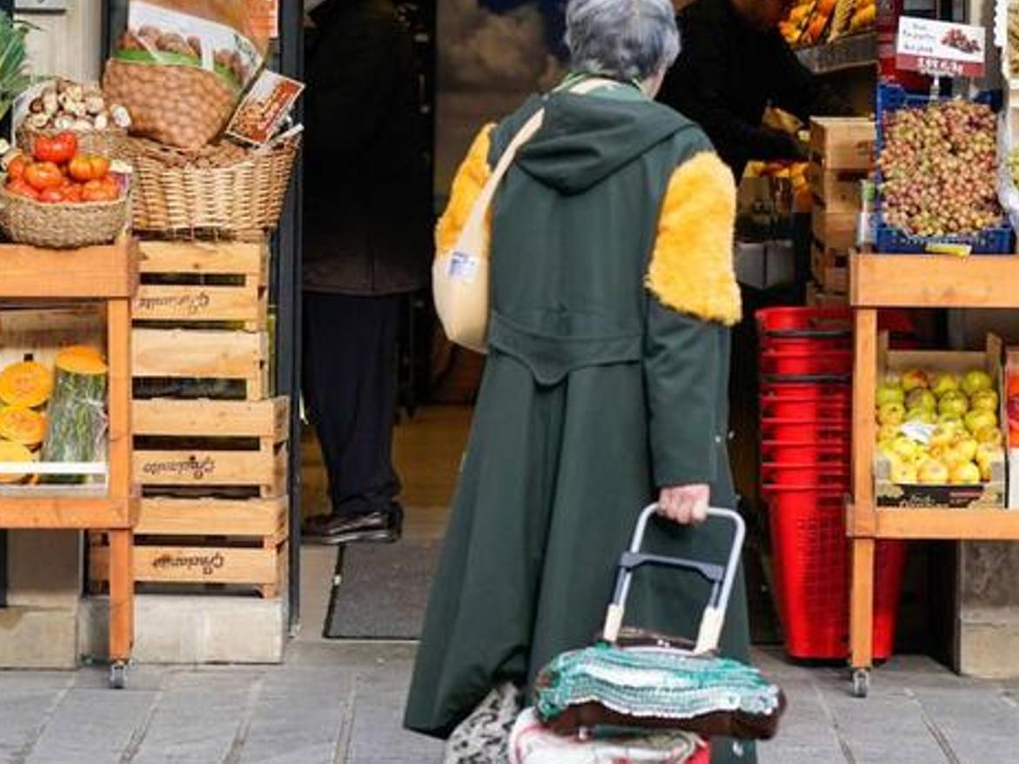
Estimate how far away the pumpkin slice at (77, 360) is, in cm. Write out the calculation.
Endpoints: (53, 361), (105, 361)
True size ≈ 13.8 cm
Size in pixels = 105 - 53 = 52 px
Focal length ≈ 2900 px
Depth = focal length × true size / size in pixels = 2900 × 13.8 / 52 = 769.6 cm
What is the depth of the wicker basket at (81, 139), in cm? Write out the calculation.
Endpoints: (16, 140), (125, 145)
True size ≈ 28.7 cm
Size in pixels = √((125 - 16)² + (145 - 140)²) = 109 px
Depth = focal length × true size / size in pixels = 2900 × 28.7 / 109 = 763.6 cm
